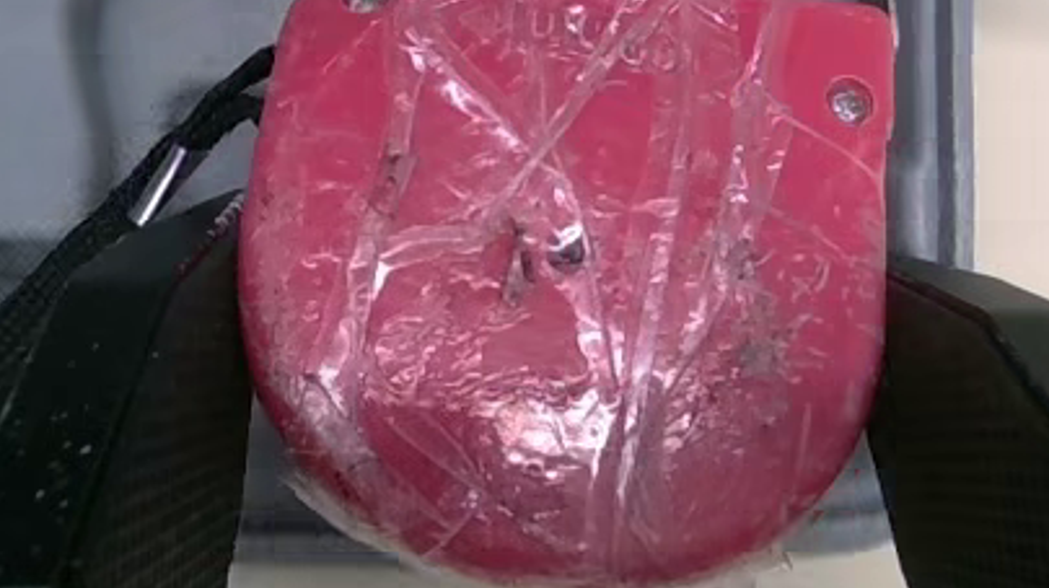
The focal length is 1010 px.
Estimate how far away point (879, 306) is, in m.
0.088
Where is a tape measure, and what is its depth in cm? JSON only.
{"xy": [558, 283], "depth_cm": 8.4}
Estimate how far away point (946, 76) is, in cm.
12.2
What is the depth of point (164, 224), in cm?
9.3
